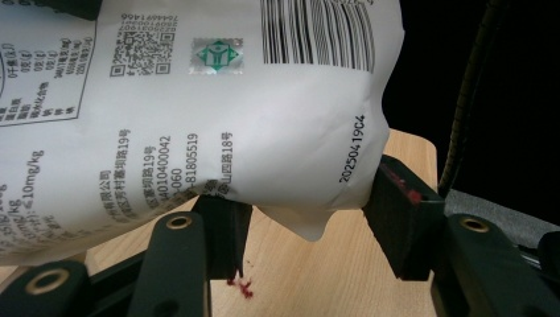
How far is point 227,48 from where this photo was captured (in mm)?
74

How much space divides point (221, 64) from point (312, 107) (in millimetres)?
26

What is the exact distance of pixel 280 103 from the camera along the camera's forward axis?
0.071m

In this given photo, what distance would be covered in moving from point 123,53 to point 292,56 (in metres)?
0.043

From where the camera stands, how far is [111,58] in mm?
73

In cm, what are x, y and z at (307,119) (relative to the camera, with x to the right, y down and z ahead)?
(0.7, -1.0, 7.1)

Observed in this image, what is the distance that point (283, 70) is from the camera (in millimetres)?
72

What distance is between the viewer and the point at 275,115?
7.1 centimetres

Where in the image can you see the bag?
(218, 119)

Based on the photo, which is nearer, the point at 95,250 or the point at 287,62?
the point at 287,62

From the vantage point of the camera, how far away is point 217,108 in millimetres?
71

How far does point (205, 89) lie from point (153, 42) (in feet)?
0.062

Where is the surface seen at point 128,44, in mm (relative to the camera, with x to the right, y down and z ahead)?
(-39, -30, 74)

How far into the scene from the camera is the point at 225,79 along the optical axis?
0.072 metres

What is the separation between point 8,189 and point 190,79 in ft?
0.161

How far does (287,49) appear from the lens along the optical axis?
0.073 meters
